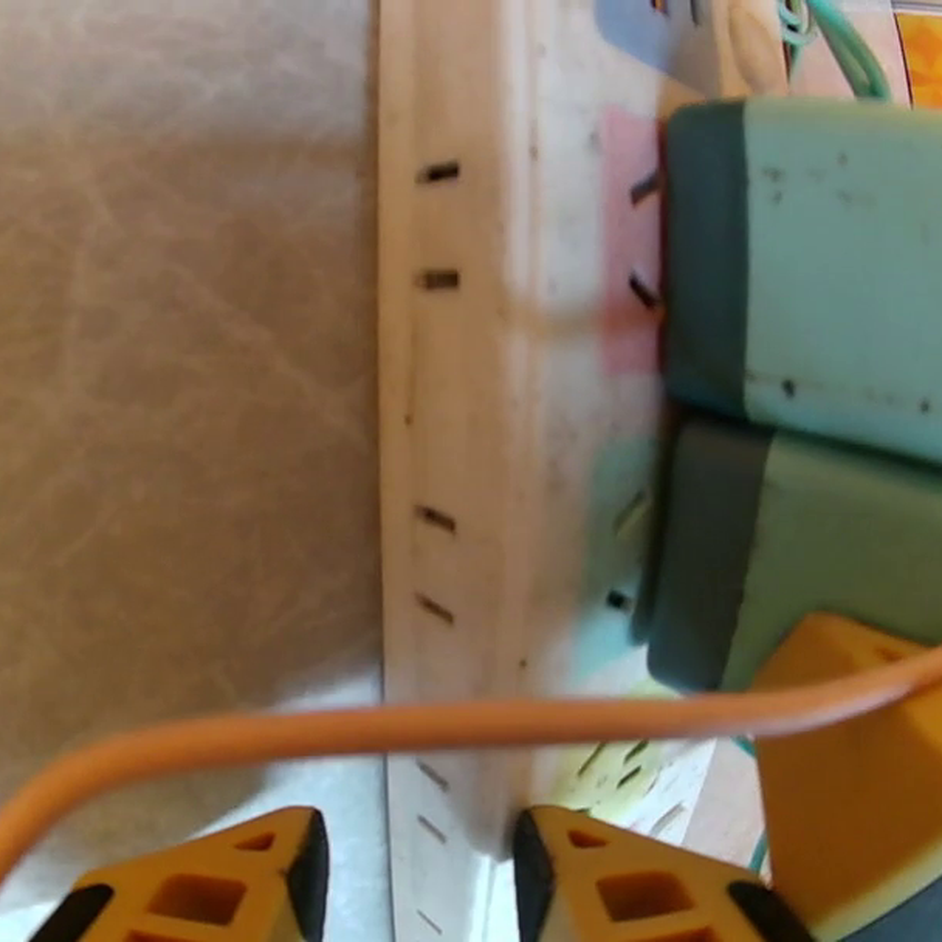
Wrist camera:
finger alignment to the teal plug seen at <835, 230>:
4.5 centimetres to the right, 8.5 centimetres up
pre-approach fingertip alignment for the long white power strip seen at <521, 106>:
1.0 centimetres to the right, 9.5 centimetres up
